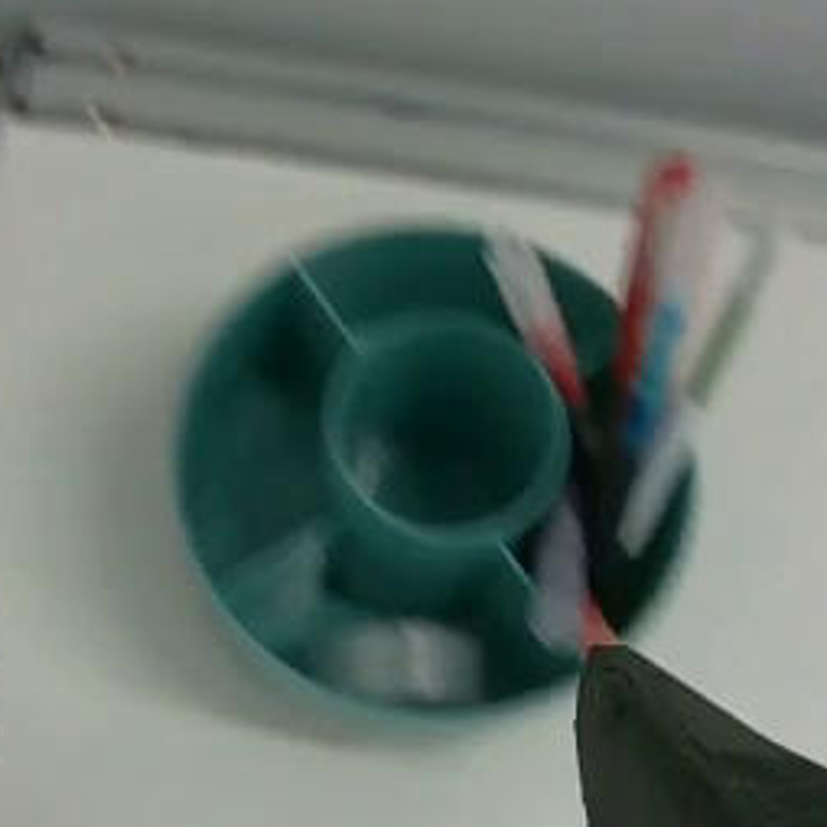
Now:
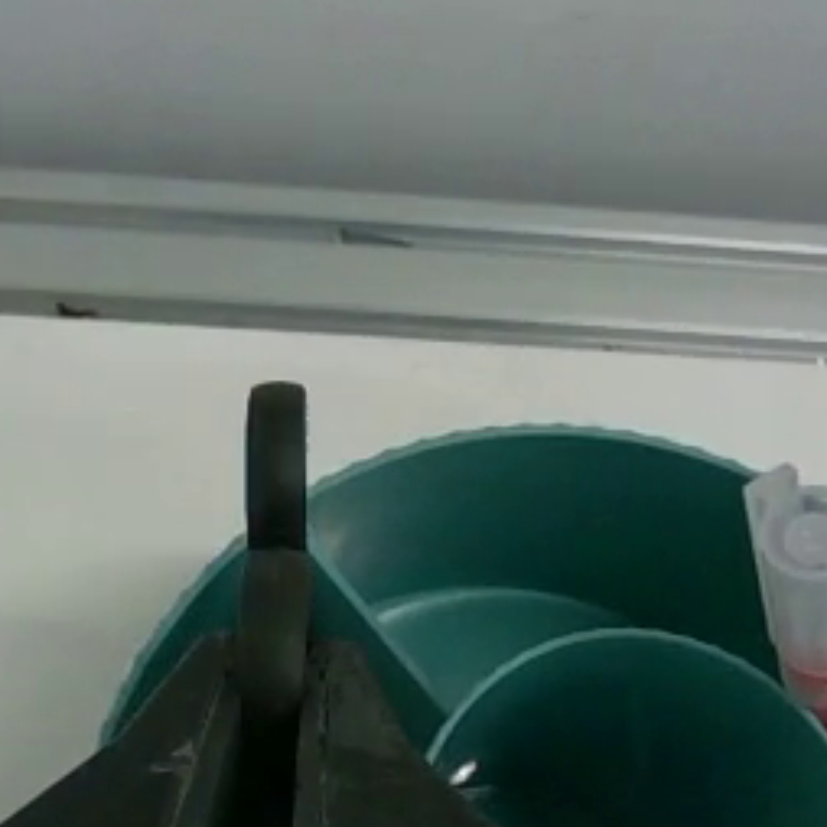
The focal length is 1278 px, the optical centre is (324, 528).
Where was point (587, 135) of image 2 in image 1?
[553, 44]
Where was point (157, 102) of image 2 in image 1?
out of view
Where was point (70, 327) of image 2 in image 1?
[191, 150]
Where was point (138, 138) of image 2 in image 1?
[245, 22]
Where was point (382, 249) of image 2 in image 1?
[403, 113]
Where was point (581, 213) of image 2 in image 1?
[543, 99]
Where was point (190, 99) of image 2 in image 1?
out of view
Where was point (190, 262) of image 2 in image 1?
[272, 112]
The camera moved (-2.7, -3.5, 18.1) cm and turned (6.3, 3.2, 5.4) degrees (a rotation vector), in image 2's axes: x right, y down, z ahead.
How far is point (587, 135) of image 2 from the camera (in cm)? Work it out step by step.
Match in image 1: (553, 44)
Lens distortion: small
With the camera's turn undone = (553, 44) rotated by (-6.3, -3.2, -5.4) degrees = (435, 187)
Parallax in x = 435 − 587 = -152 px
Pixels from centre = 435 − 324 = 111 px
Depth = (focal length × move right − pixels from centre × move ahead) ÷ parallax = (1278 × (-2.7) − 111 × 18.1) ÷ (-152) = (-3450.6 − 2009.1) ÷ (-152) = -5459.7 ÷ (-152) = 35.9 cm
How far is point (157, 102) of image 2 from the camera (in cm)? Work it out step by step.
Match in image 1: out of view, so can't triangulate
Depth ≈ 35.2 cm
